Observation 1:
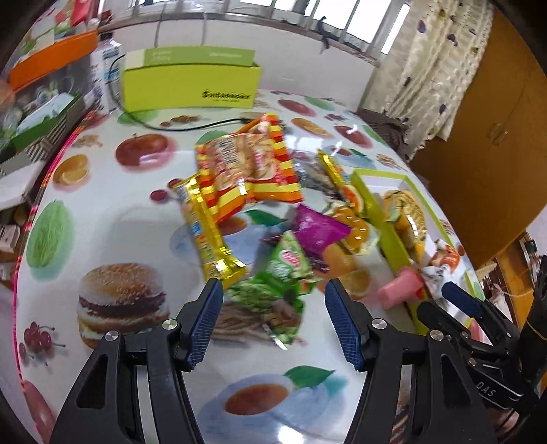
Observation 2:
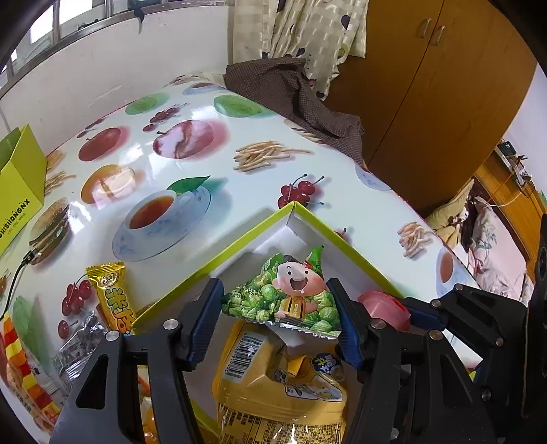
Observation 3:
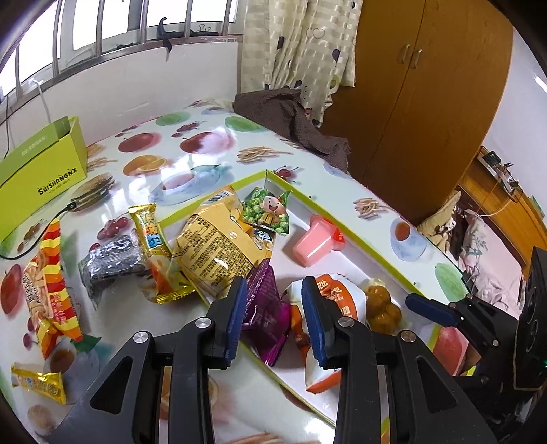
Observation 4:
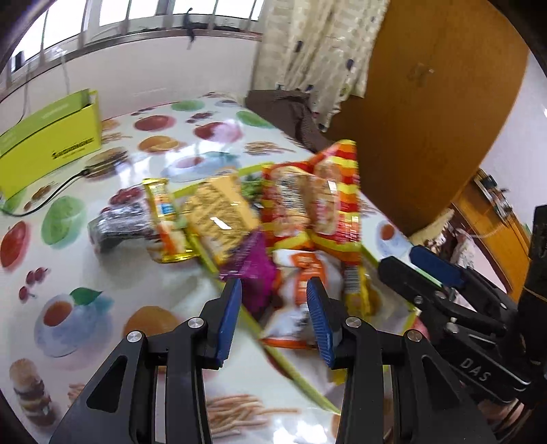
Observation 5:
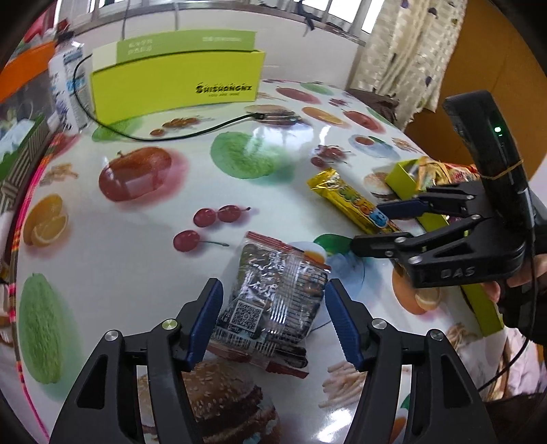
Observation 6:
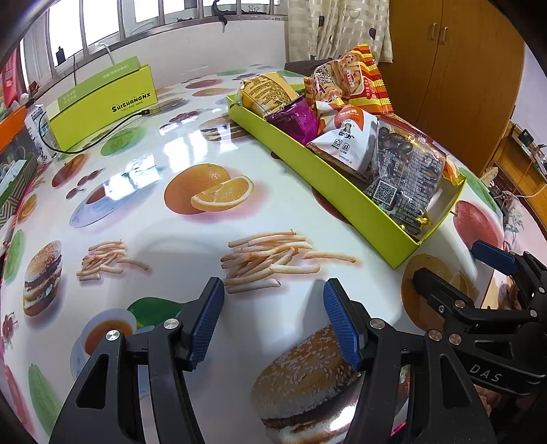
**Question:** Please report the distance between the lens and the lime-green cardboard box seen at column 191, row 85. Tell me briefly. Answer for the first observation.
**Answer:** Around 29.3 cm.

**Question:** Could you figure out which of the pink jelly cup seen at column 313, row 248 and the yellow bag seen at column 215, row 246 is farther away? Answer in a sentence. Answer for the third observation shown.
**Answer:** It would be the pink jelly cup.

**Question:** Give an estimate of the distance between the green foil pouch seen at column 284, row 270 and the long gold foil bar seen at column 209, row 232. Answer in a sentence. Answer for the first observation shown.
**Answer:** It's about 6.8 cm.

